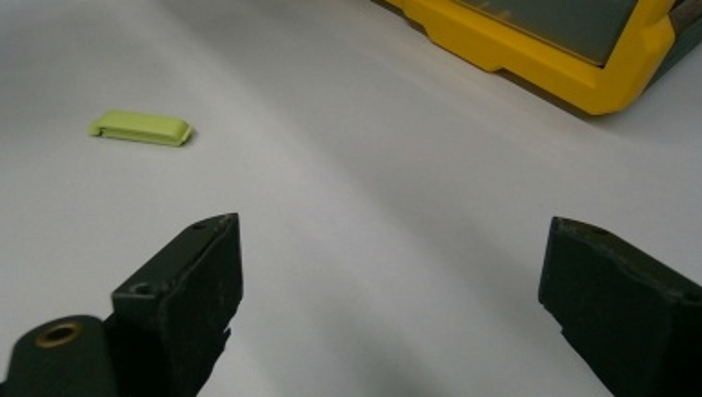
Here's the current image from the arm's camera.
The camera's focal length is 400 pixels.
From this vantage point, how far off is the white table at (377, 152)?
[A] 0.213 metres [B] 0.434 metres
[A] 0.213 metres
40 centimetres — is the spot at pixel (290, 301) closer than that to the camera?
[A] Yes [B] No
[A] Yes
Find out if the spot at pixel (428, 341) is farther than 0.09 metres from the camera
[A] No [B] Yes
[B] Yes
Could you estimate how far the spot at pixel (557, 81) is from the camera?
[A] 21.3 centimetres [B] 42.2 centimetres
[A] 21.3 centimetres
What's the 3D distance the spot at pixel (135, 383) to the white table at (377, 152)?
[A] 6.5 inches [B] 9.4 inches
[A] 6.5 inches
